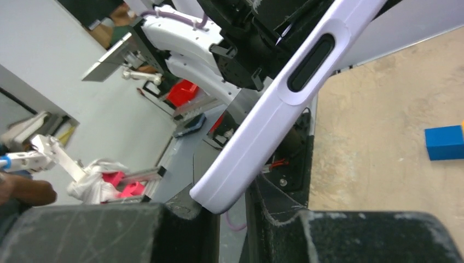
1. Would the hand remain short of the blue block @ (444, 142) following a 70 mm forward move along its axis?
Yes.
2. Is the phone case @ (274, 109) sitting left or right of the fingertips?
right
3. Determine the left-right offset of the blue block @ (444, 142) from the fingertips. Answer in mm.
267 right
